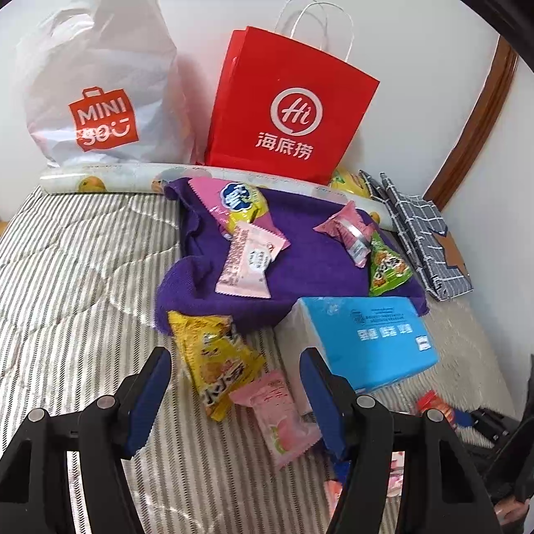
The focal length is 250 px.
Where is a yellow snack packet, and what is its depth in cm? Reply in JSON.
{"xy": [220, 364], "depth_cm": 16.4}
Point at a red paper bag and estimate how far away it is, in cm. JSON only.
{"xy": [291, 105], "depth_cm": 30.8}
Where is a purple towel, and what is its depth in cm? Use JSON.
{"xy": [316, 265], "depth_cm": 31.6}
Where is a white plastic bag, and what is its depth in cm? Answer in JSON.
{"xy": [100, 88], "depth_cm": 20.5}
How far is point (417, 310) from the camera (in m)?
0.293
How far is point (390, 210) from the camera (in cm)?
44.9
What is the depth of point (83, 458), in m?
0.047
